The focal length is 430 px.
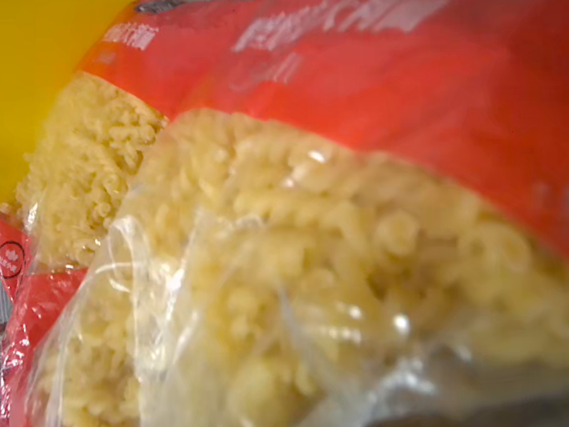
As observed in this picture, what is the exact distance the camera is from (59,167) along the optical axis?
0.221 metres

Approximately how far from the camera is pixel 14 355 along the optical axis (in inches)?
7.10

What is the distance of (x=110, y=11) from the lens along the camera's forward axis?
0.974ft

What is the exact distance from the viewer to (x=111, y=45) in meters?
0.231

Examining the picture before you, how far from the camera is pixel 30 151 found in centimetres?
27.6

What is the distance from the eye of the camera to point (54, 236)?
0.202 meters

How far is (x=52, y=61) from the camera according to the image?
0.278 metres

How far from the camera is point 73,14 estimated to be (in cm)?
28.0
